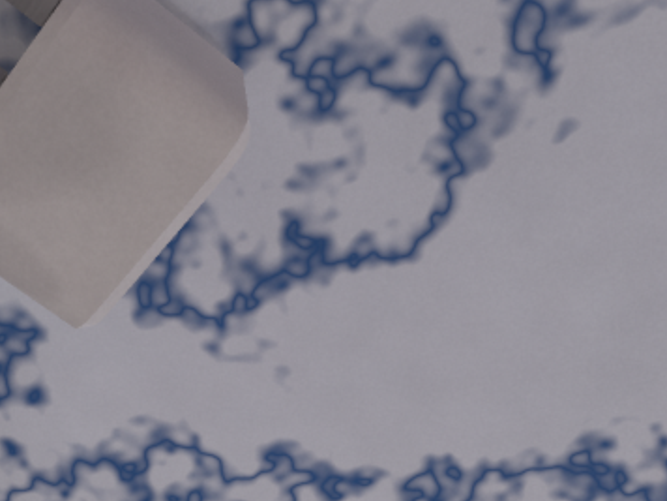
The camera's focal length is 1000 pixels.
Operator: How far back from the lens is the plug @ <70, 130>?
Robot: Around 0.13 m.
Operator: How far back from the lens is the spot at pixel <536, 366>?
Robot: Around 0.21 m.
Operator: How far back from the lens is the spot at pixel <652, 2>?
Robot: Around 0.18 m.
